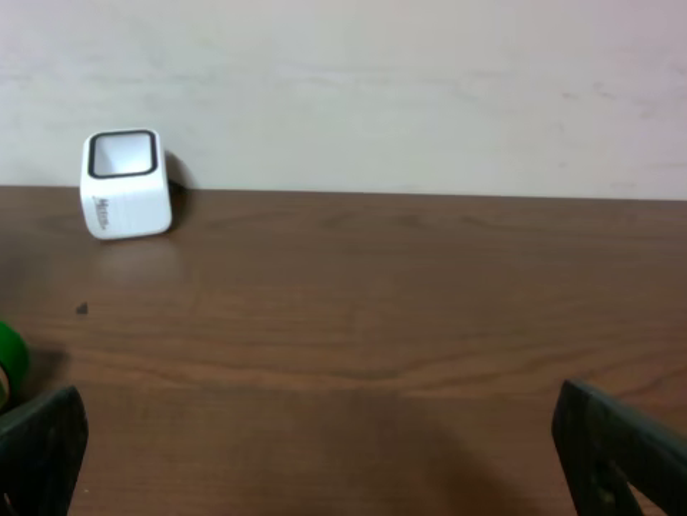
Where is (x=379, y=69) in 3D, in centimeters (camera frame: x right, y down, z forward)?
(4.1, -21.4, 53.0)

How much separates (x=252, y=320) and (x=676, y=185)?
561mm

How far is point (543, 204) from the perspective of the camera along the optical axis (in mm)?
592

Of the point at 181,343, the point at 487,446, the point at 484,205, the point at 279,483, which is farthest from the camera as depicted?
the point at 484,205

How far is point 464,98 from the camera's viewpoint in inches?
21.53

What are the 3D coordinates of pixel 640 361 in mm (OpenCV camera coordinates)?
(216, 76, 351)

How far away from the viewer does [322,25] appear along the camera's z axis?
19.94 inches

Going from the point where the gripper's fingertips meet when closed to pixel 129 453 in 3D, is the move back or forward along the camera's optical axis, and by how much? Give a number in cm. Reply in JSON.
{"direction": "forward", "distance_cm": 17.2}

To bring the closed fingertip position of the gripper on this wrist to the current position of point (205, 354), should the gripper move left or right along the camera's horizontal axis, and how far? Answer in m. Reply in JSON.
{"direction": "left", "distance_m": 0.097}

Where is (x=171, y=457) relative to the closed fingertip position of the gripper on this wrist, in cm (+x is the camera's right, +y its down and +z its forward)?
(-9.5, 8.3, 17.1)

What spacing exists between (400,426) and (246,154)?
0.405 meters

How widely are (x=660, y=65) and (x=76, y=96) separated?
2.213 ft

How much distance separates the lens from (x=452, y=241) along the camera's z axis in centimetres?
50.0

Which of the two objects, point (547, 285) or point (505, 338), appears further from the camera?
point (547, 285)

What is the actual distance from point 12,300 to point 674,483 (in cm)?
46.6

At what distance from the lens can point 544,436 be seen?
290 mm

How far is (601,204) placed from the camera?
0.597 meters

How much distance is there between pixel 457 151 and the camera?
0.580 meters

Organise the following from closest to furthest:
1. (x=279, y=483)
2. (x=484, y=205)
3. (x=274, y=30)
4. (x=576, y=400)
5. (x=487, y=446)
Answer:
(x=576, y=400) < (x=279, y=483) < (x=487, y=446) < (x=274, y=30) < (x=484, y=205)

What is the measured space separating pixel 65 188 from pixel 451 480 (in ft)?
1.927

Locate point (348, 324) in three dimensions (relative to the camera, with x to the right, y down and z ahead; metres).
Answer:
(0.003, 0.053, 0.375)

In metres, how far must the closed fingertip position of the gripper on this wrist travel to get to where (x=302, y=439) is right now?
0.202

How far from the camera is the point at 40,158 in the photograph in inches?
22.94

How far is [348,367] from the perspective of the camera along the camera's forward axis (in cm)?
33.5

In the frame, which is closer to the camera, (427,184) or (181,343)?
(181,343)

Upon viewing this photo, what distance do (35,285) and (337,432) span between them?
31.4cm
